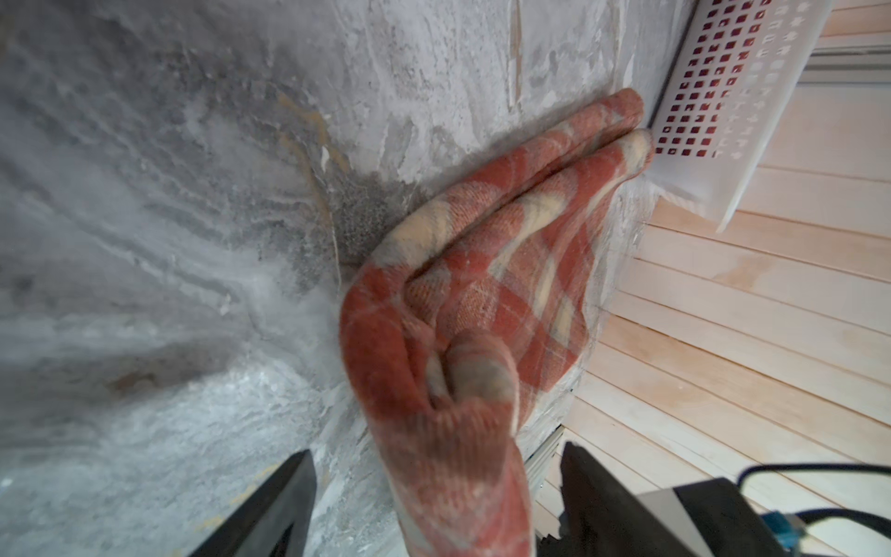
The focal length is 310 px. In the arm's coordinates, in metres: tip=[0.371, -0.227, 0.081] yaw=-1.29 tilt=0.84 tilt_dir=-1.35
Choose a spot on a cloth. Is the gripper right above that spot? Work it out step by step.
Cloth: at (496, 281)
Going straight down, the gripper lands at: (327, 362)
Gap right in the picture ≈ 0.100 m
Gap up in the picture ≈ 0.002 m
Picture right, in the arm's axes = (cos(yaw), sin(yaw)) = (cos(-1.29), sin(-1.29)) = (0.277, -0.961)
Picture up, in the arm's axes = (-sin(yaw), cos(yaw)) = (0.961, 0.277)
Move = gap right × picture right + gap up × picture up = 0.100 × (0.277, -0.961) + 0.002 × (0.961, 0.277) = (0.030, -0.096) m
Target = tip + move = (0.371, -0.227) + (0.030, -0.096) = (0.401, -0.323) m
Distance to move = √(0.030² + (-0.096)²) = 0.101 m
Lined up (within 0.02 m)? 0.101 ≥ 0.02, so no
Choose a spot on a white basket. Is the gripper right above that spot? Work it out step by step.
White basket: at (750, 41)
Going straight down, the gripper lands at: (327, 362)
Gap right in the picture ≈ 0.417 m
Gap up in the picture ≈ 0.134 m
Picture right, in the arm's axes = (cos(yaw), sin(yaw)) = (cos(-1.29), sin(-1.29)) = (0.277, -0.961)
Picture up, in the arm's axes = (-sin(yaw), cos(yaw)) = (0.961, 0.277)
Move = gap right × picture right + gap up × picture up = 0.417 × (0.277, -0.961) + 0.134 × (0.961, 0.277) = (0.244, -0.364) m
Target = tip + move = (0.371, -0.227) + (0.244, -0.364) = (0.615, -0.591) m
Distance to move = √(0.244² + (-0.364)²) = 0.438 m
Lined up (within 0.02 m)? 0.438 ≥ 0.02, so no
